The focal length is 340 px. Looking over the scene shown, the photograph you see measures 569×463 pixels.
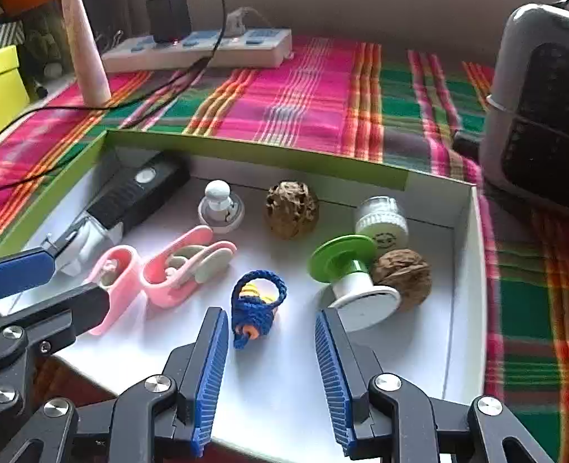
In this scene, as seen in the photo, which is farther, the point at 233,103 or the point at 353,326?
the point at 233,103

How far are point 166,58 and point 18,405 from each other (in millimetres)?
405

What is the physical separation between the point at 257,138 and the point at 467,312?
0.620 feet

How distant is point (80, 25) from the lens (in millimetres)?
253

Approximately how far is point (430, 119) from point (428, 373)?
0.719 feet

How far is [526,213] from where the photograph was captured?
193mm

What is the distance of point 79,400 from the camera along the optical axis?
127mm

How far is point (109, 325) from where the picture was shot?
0.152 meters

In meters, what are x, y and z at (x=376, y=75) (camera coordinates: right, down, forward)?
(0.100, -0.167, 0.333)

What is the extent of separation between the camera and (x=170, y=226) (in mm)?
196

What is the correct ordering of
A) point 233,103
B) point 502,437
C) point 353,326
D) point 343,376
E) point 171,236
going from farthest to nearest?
point 233,103 > point 171,236 > point 353,326 > point 343,376 > point 502,437

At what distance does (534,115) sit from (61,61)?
61.2 centimetres

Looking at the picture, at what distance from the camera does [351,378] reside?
8.0 cm

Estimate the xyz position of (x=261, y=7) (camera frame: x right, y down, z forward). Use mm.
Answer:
(-33, -357, 465)

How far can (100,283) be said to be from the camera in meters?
0.155

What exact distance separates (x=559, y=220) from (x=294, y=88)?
0.258m

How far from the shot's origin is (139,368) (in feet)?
0.460

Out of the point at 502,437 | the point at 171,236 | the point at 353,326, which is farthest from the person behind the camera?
the point at 171,236

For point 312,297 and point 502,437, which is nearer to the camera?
point 502,437

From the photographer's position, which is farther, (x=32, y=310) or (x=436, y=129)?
(x=436, y=129)

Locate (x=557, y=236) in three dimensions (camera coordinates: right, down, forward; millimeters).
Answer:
(187, 3, 180)

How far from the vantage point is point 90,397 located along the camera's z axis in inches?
5.08

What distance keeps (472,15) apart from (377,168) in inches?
16.40
